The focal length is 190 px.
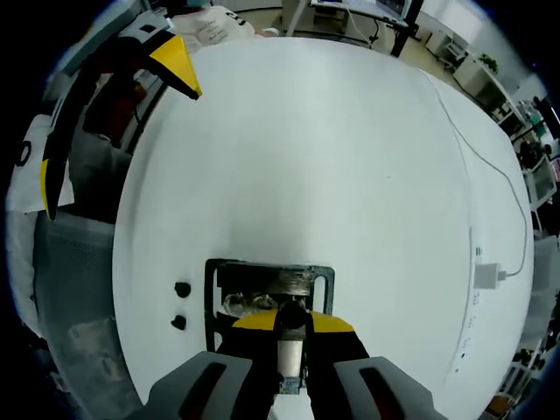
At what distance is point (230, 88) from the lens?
0.232 meters

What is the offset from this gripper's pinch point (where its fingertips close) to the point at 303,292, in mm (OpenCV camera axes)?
(7, -7, 15)

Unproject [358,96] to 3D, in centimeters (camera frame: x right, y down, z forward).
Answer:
(11.1, -20.3, 23.3)

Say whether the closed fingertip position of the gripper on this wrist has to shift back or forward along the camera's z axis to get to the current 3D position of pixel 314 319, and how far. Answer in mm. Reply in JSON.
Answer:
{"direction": "back", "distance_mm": 36}

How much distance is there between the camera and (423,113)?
0.235 metres

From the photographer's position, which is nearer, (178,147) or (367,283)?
(367,283)

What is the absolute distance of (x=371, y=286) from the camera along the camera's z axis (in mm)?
185

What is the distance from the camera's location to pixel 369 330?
0.575ft

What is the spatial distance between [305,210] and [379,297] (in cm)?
13.0

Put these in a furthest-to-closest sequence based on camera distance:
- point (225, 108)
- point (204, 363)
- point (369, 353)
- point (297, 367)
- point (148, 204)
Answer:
point (225, 108) > point (148, 204) > point (369, 353) > point (297, 367) > point (204, 363)

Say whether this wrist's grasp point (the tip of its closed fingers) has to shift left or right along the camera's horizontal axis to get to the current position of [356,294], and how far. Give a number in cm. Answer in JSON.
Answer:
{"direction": "right", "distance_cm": 6.9}

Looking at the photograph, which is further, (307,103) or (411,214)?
(307,103)

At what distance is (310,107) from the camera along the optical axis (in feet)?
0.737

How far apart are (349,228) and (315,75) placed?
0.857 feet

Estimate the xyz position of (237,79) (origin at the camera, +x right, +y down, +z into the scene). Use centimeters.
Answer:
(-8.8, -24.5, 23.7)

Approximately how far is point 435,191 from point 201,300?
33.9 centimetres

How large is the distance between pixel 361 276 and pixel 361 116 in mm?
218

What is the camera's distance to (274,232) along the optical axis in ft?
0.635

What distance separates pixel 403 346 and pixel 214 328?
0.773 ft

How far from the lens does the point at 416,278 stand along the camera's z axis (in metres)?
0.186

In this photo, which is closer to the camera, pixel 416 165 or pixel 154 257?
pixel 154 257

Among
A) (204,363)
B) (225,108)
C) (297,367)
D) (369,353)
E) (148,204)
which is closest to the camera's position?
(204,363)

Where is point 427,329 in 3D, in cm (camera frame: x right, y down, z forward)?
(19.2, 14.7, 17.3)

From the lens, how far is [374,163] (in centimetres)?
21.1

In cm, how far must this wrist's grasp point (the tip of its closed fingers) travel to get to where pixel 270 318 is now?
4.1

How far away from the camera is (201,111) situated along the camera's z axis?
8.80 inches

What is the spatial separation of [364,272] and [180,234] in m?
0.213
